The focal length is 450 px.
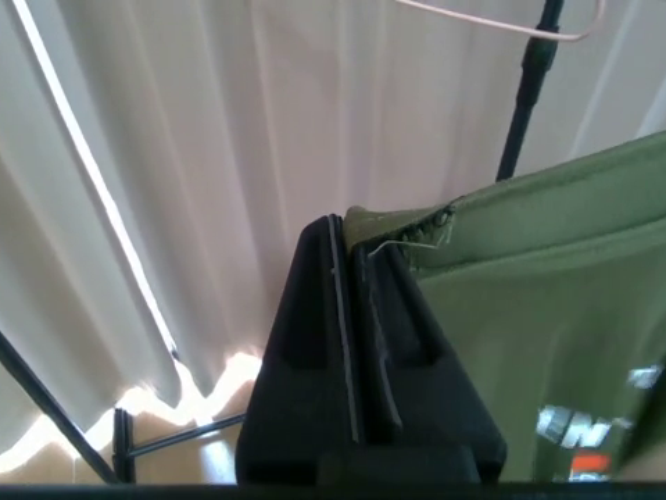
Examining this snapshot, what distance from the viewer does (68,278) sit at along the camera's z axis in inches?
30.87

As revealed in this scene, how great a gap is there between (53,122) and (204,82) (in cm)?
19.9

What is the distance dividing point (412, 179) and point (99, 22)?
1.894 feet

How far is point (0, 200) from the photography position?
64.2 cm

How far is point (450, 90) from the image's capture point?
78.4 centimetres

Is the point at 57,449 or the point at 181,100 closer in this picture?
the point at 181,100

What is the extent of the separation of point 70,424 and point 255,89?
0.616 m

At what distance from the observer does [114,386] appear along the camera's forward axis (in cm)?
101.7

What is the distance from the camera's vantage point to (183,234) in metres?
0.778

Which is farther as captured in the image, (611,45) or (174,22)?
(611,45)

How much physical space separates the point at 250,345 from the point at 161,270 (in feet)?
1.118

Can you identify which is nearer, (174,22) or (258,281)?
(174,22)

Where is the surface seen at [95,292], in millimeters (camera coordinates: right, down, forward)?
(-434, 76, 800)

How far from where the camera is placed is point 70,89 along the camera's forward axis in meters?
0.528

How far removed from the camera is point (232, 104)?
634 millimetres

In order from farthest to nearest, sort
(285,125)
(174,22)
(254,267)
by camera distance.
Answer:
(254,267), (285,125), (174,22)

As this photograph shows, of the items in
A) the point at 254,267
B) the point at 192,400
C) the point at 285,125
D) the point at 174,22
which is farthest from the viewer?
the point at 192,400

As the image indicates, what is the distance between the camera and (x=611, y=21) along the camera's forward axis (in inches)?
32.69

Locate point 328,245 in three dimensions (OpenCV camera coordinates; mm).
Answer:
(-2, -1, 111)

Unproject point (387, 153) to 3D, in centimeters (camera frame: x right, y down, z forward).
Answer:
(9.5, -17.4, 82.3)

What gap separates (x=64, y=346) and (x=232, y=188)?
484 millimetres

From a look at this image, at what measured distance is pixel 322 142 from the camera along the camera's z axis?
745 millimetres

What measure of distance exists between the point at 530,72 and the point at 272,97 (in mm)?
355
